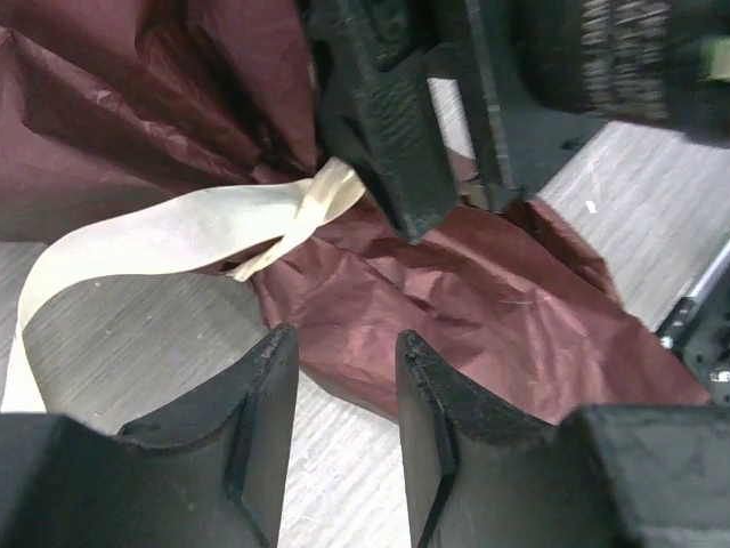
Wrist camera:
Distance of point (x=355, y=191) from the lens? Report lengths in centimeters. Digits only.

21.2

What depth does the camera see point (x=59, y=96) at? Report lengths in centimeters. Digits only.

15.3

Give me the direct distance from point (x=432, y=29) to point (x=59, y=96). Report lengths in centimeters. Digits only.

12.1

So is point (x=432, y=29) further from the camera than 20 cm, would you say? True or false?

False

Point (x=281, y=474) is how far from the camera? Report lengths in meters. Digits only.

0.114

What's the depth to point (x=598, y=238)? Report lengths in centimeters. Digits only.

31.5

